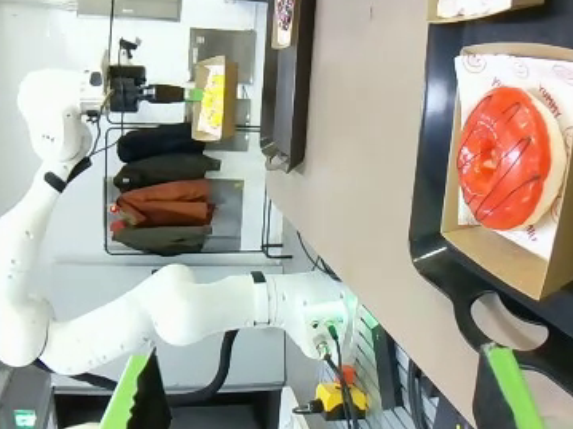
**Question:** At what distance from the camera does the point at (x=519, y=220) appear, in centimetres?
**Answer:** 34.2

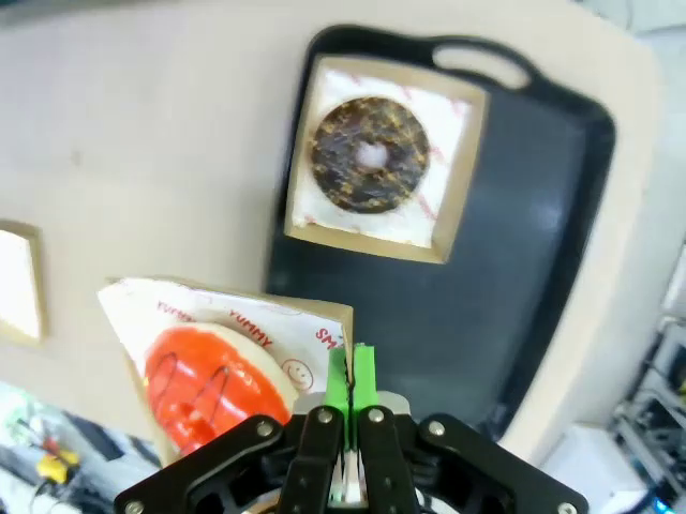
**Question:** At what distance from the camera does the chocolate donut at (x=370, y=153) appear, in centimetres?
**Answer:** 28.2

